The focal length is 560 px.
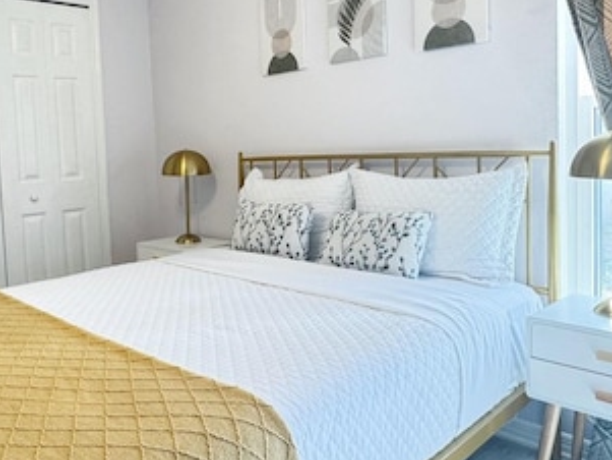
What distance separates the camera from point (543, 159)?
2.25 m

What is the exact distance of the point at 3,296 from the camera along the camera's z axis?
203 centimetres

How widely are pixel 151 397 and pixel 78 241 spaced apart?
2.73 metres

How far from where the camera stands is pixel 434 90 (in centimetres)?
249

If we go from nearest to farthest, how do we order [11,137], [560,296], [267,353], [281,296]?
1. [267,353]
2. [281,296]
3. [560,296]
4. [11,137]

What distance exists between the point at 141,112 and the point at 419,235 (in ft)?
8.06

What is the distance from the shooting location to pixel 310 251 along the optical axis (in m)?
2.58

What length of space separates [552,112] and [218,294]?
141 cm

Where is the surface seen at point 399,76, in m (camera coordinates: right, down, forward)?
(0.41, -0.71, 2.59)

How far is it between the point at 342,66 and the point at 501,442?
1797 mm

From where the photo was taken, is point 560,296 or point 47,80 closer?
point 560,296

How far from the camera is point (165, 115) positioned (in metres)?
3.82

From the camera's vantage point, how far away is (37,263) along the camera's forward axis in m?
3.39

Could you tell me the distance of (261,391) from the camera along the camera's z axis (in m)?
1.20

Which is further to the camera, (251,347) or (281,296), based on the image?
(281,296)

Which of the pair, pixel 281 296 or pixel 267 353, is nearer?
pixel 267 353

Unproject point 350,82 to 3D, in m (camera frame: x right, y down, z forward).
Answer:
(0.21, -0.74, 2.77)

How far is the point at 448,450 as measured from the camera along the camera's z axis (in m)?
1.69

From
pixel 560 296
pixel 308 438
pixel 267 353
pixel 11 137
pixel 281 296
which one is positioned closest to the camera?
pixel 308 438

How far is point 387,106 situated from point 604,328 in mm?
1355

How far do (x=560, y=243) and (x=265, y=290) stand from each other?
3.77ft

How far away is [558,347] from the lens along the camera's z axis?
178cm

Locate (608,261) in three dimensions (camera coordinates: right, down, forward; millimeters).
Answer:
(1102, 102, 2249)
